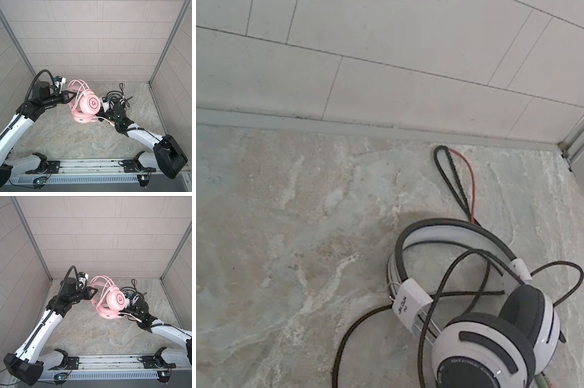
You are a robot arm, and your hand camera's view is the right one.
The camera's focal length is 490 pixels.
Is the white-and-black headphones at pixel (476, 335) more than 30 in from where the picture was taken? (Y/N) N
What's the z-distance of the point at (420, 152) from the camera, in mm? Looks like 702 mm.
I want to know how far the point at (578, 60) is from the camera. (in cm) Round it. Roughly 75 cm.
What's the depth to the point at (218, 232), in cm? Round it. Depth: 52 cm.
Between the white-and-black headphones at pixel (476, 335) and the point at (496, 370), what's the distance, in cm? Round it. Best guess: 4 cm.
